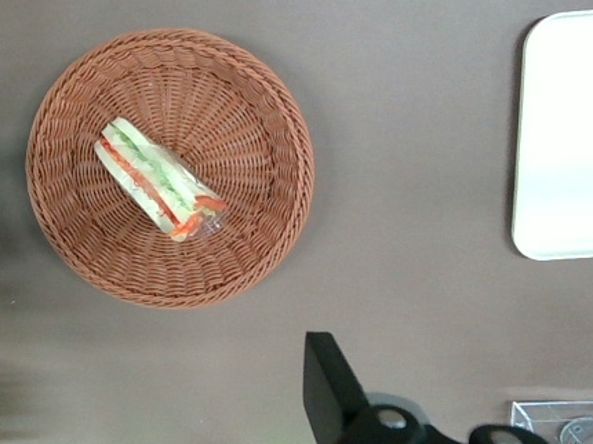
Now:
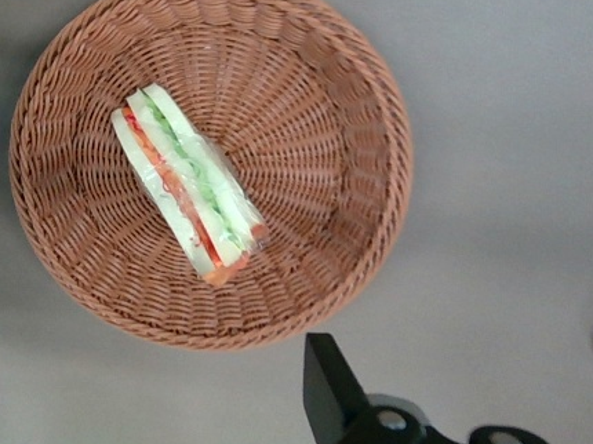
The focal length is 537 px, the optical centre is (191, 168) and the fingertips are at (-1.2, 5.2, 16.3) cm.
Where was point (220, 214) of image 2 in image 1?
[173, 191]
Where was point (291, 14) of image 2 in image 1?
[196, 48]
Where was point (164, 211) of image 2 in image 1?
[138, 200]
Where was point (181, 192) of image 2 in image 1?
[146, 184]
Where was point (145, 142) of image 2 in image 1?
[118, 157]
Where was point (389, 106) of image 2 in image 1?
[279, 95]
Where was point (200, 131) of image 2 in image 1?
[158, 143]
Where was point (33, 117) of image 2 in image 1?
[39, 158]
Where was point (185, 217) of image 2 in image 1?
[151, 199]
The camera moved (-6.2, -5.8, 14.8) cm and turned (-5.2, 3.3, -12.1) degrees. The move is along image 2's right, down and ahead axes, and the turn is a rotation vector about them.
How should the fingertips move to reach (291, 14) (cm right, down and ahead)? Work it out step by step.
In image 1: (196, 48)
Lens distortion: small
Without the rotation = (196, 48) rotated by (5.2, -3.3, 12.1) degrees = (196, -3)
Shift in x = 196 - 291 = -95 px
Pixels from centre = 196 - 191 = 5 px
Depth = (focal length * move right - pixels from centre * move ahead) / shift = (537 * (-6.2) - 5 * 14.8) / (-95) = (-3329.4 - 74) / (-95) = -3403.4 / (-95) = 35.8 cm
Right of the camera = (x - centre x) * depth / focal length = (291 - 191) * 35.8 / 537 = 6.7 cm
Down from the camera = (y - centre y) * depth / focal length = (14 - 168) * 35.8 / 537 = -10.3 cm
Offset = (right, down, depth) - fingertips = (6.7, -10.3, 35.8) - (-1.2, 5.2, 16.3) = (7.9, -15.5, 19.5) cm
Between the fingers? no
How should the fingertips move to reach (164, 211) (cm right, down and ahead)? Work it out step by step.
In image 1: (138, 200)
Lens distortion: small
Without the rotation = (138, 200) rotated by (5.2, -3.3, 12.1) degrees = (106, 136)
Shift in y = 136 - 211 = -75 px
Pixels from centre = 136 - 168 = -32 px
Depth = (focal length * move down - pixels from centre * move ahead) / shift = (537 * (-5.8) - (-32) * 14.8) / (-75) = (-3114.6 - (-473.6)) / (-75) = -2641 / (-75) = 35.2 cm
Right of the camera = (x - centre x) * depth / focal length = (164 - 191) * 35.2 / 537 = -1.8 cm
Down from the camera = (y - centre y) * depth / focal length = (211 - 168) * 35.2 / 537 = 2.8 cm
Offset = (right, down, depth) - fingertips = (-1.8, 2.8, 35.2) - (-1.2, 5.2, 16.3) = (-0.6, -2.4, 18.9) cm
Between the fingers? no
